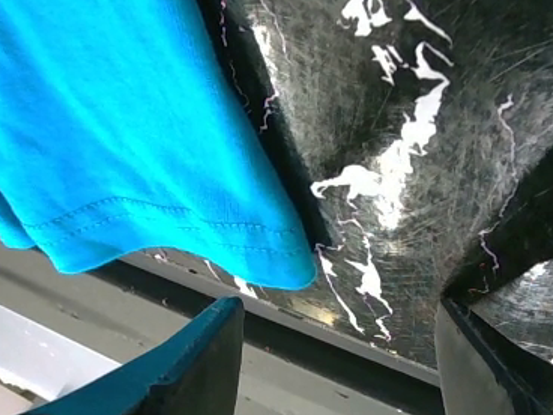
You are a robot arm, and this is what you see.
Prompt: Does the blue cloth at (39, 72) appear on the right-hand side relative to the gripper?
Response: no

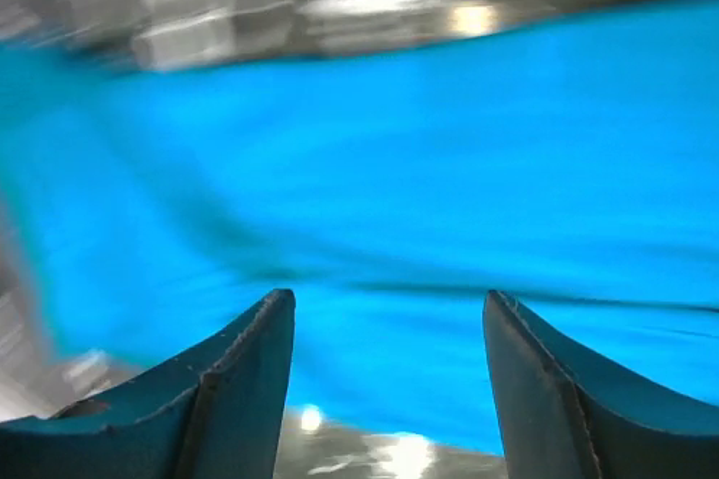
Prompt: Does the blue cloth at (634, 169) appear on the right-hand side relative to the gripper?
Response: yes

